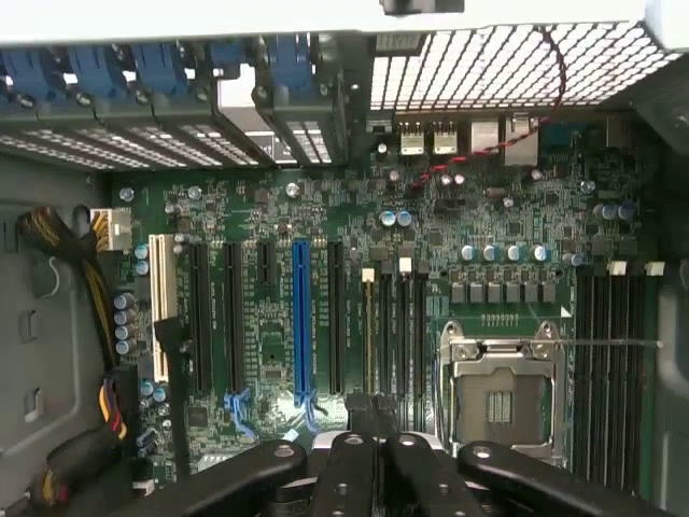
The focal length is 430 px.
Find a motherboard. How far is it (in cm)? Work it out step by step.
Location: (321, 285)
Edges: (119, 312), (645, 295)
Size in the image = sqrt((645 - 119)**2 + (312 - 295)**2) = 526 px
Real size ~ 30.7 cm
Depth = focal length * real size / size in the image = 430 * 30.7 / 526 = 25.1 cm
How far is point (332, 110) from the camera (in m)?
0.142
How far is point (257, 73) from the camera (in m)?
0.139
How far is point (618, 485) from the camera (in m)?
0.248
